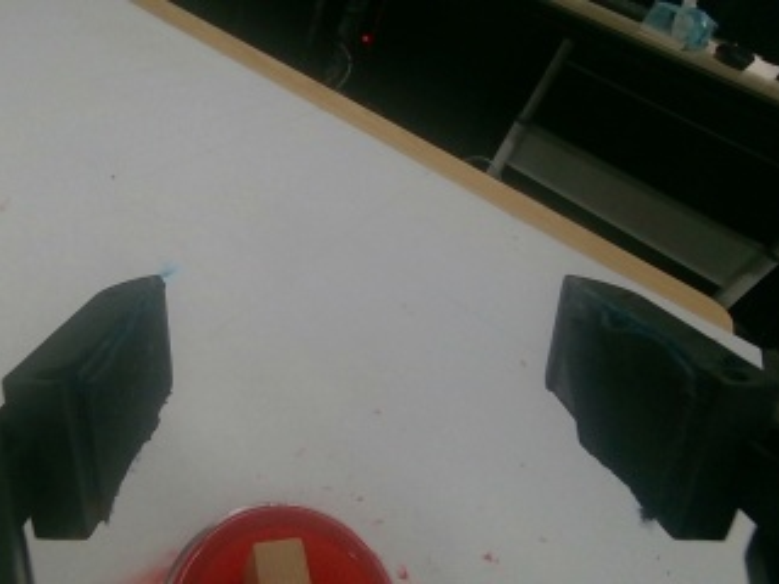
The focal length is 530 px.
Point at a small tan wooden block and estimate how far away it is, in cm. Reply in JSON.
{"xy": [286, 560], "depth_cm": 15.1}
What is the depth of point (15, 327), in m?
0.227
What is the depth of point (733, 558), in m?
0.249
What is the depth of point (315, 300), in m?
0.295
